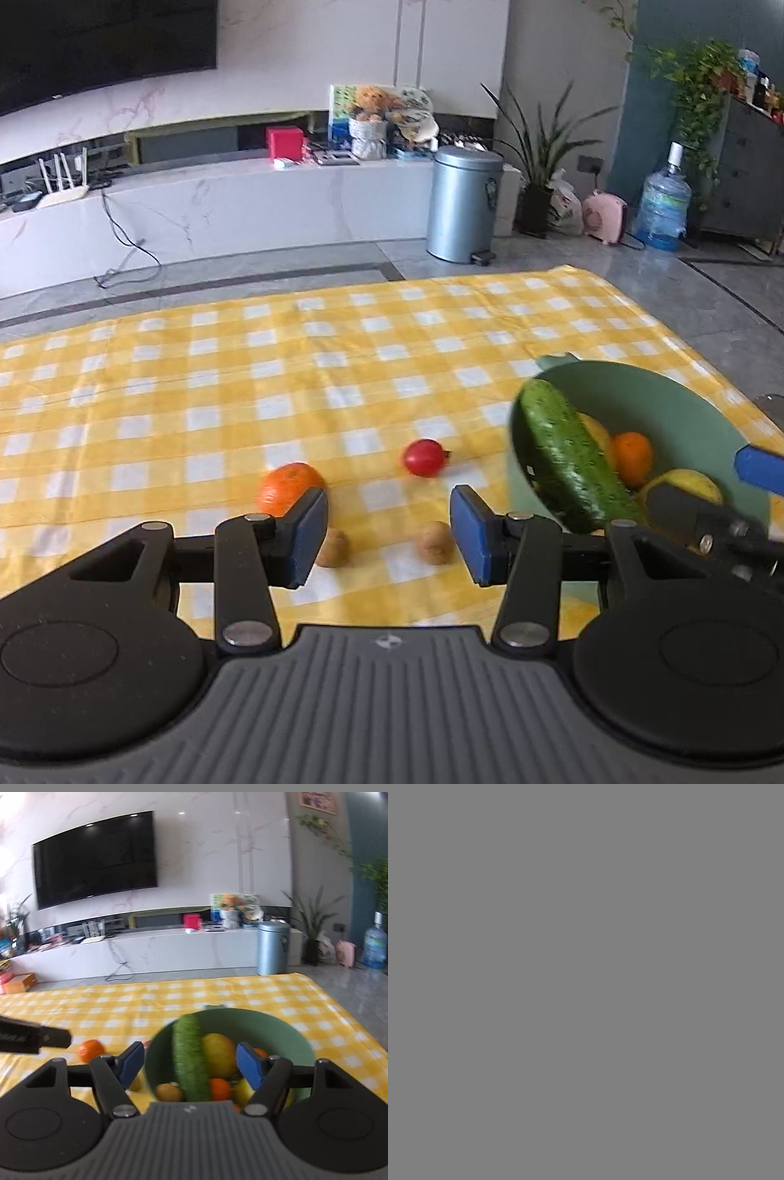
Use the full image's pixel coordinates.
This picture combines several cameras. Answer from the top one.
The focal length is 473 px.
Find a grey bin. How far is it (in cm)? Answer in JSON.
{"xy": [462, 202], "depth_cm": 153.9}
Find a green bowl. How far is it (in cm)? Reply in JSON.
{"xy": [695, 398], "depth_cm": 31.5}
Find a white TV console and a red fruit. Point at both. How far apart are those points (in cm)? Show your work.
White TV console: at (234, 209), depth ~ 153.1 cm
Red fruit: at (423, 458), depth ~ 33.9 cm
Difference across the image ~ 87.8 cm
Depth difference = 153.1 - 33.9 = 119.2 cm
Distance = sqrt(difference across the image**2 + depth difference**2) = sqrt(87.8**2 + 119.2**2) = 148.0 cm
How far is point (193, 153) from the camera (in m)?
1.58
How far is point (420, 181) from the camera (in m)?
1.68
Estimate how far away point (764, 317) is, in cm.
167.1
